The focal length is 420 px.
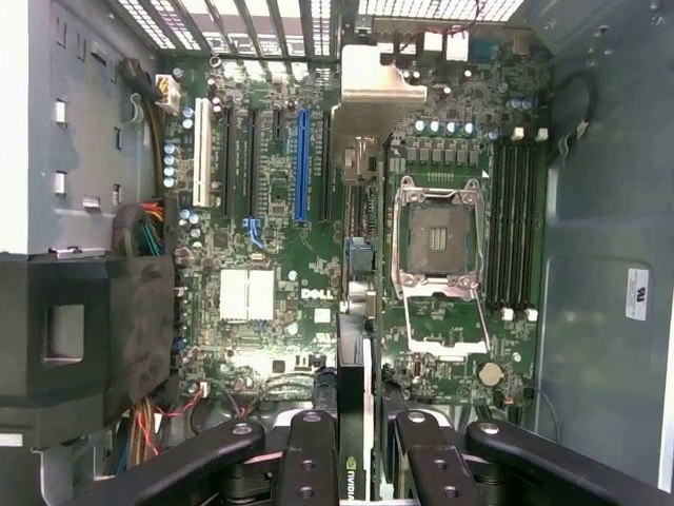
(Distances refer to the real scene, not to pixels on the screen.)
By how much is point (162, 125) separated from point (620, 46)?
33.5 cm

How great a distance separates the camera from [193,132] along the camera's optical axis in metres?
0.340

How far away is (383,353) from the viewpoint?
0.354 meters

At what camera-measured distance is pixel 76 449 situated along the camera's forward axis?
0.798ft

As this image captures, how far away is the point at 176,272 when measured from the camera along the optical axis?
34.5cm

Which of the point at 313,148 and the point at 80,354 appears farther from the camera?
the point at 313,148

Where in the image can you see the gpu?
(353, 453)

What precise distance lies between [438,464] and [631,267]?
0.754ft

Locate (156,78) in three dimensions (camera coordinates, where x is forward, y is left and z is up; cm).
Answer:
(31.6, 13.8, 13.8)

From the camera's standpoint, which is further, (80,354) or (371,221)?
(371,221)

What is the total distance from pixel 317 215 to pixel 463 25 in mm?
184

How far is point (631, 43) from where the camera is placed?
0.252 meters

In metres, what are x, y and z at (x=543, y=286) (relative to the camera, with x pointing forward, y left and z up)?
(0.348, -0.175, -0.024)

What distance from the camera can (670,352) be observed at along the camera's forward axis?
0.678ft

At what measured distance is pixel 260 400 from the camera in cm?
35.3

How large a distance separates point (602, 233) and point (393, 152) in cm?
16.5

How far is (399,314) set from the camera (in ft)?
1.154
